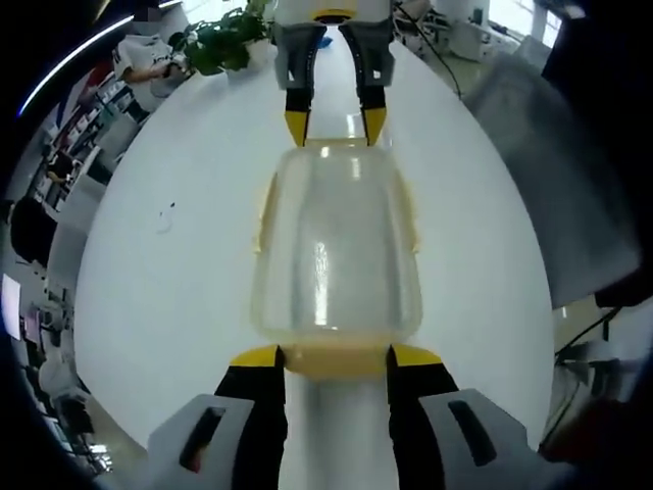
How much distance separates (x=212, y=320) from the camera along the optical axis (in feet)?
0.750

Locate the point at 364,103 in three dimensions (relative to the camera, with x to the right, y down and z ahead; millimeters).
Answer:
(29, -128, 165)

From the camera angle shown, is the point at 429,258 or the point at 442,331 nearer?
the point at 442,331

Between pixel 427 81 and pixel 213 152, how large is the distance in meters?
0.512

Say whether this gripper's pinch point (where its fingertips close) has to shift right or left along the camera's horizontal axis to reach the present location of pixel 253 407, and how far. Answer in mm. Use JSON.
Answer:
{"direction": "left", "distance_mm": 25}

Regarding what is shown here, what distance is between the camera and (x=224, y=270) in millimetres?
252

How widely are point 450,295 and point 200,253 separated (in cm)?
32.5

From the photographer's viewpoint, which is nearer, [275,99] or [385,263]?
[385,263]

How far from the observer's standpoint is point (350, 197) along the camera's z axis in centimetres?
22.1

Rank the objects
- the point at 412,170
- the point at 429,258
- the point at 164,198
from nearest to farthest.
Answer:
the point at 429,258, the point at 412,170, the point at 164,198

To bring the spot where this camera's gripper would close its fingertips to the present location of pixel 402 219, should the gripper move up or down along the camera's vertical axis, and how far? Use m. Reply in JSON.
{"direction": "up", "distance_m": 0.075}

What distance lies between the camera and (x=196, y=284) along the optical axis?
251 mm

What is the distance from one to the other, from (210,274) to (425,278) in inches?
10.44

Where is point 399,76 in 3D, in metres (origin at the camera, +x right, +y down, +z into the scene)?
(0.162, -0.413, 0.392)

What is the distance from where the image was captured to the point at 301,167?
0.233 m

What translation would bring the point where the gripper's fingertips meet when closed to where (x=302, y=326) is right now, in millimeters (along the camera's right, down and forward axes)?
(-25, 22, 57)

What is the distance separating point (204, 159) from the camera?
35.2 cm

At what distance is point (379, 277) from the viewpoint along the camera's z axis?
0.190 metres

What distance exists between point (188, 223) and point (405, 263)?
1.065 ft

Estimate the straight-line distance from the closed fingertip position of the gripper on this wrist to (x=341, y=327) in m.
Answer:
0.056

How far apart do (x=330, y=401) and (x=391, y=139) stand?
1.176 ft

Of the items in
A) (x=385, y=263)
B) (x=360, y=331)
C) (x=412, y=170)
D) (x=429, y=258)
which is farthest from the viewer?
(x=412, y=170)

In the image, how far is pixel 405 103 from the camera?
338 mm

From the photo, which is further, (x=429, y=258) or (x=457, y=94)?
(x=457, y=94)

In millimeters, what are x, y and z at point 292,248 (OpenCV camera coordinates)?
(-40, 4, 208)

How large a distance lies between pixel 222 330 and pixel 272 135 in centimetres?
32.3

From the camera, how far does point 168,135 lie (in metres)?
0.461
